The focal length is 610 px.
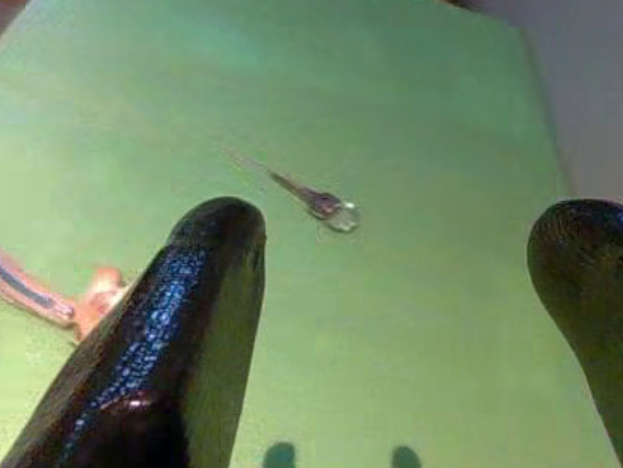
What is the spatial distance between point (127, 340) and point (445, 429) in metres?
0.284

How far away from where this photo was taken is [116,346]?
0.216 feet

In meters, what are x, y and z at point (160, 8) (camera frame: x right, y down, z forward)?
(-0.121, -0.182, 0.492)

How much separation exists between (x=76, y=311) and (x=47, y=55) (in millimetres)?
209

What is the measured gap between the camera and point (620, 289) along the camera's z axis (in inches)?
3.03

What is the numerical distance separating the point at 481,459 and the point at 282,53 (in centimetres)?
33.9

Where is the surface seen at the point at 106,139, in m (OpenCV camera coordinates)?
(-0.127, -0.059, 0.390)

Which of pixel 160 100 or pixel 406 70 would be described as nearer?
pixel 160 100

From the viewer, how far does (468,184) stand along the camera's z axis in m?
0.454

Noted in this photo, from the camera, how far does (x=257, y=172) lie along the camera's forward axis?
404mm

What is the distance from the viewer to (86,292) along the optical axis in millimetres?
303

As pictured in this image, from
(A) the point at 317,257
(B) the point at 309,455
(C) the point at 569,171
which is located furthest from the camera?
(C) the point at 569,171

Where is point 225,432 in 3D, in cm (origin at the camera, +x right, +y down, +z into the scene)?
(-1.1, 2.5, 8.1)

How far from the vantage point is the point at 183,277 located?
0.243ft

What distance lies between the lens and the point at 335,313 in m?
0.352

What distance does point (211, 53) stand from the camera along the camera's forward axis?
0.471 metres

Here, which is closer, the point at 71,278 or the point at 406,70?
the point at 71,278

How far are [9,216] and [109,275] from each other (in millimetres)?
74

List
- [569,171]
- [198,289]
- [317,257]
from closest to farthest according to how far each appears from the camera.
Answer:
1. [198,289]
2. [317,257]
3. [569,171]

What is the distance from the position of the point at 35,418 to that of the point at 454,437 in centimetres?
28.8

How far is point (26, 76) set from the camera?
0.406 meters

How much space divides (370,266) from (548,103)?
0.295m

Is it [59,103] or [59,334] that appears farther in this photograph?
[59,103]
